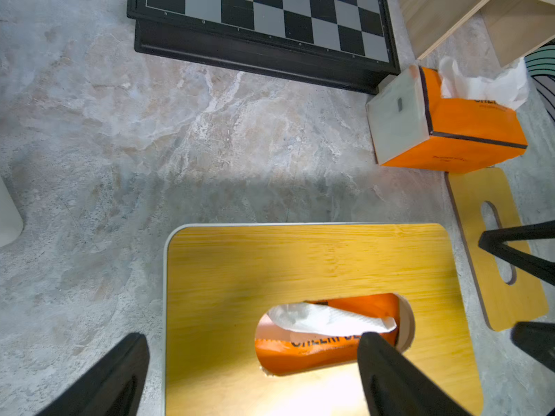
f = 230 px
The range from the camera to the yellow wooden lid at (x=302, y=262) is 161 millimetres.
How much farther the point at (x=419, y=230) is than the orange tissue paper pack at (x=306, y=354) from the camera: 55 millimetres.
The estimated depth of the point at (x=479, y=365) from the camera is 311 millimetres.
